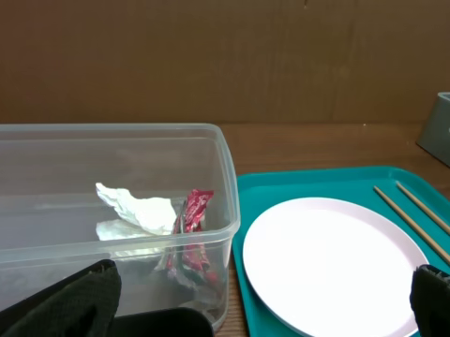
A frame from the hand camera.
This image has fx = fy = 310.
[INFO] the white plate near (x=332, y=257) left or right of hand: right
